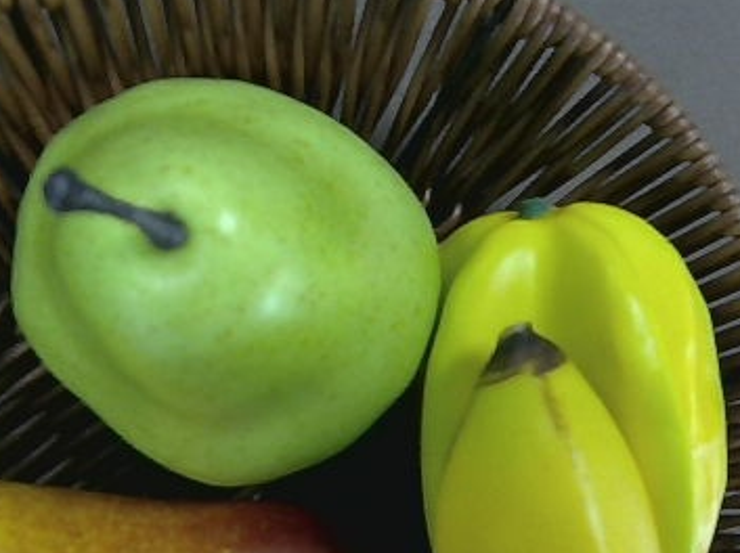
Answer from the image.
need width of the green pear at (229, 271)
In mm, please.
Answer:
About 70 mm across.
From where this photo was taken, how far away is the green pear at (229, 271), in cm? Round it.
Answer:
13 cm.
